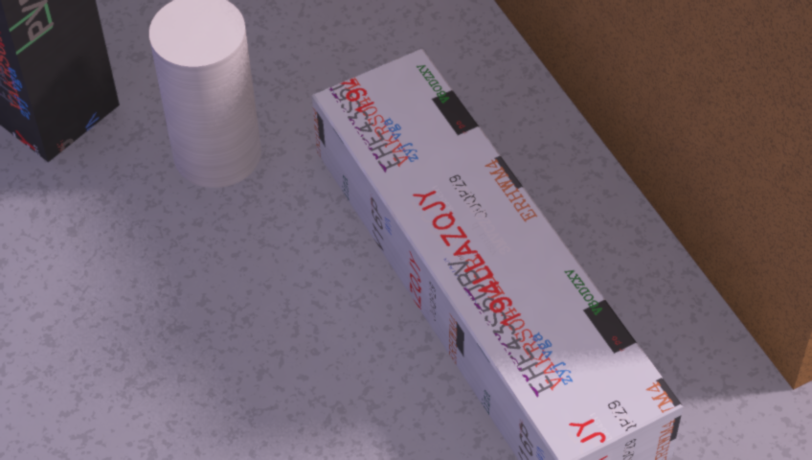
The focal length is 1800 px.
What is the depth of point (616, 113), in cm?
67.6
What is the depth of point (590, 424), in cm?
58.6
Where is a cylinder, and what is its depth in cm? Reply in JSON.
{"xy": [207, 90], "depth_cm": 64.3}
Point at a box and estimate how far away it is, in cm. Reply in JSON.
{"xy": [490, 271], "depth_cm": 62.2}
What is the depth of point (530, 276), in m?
0.620
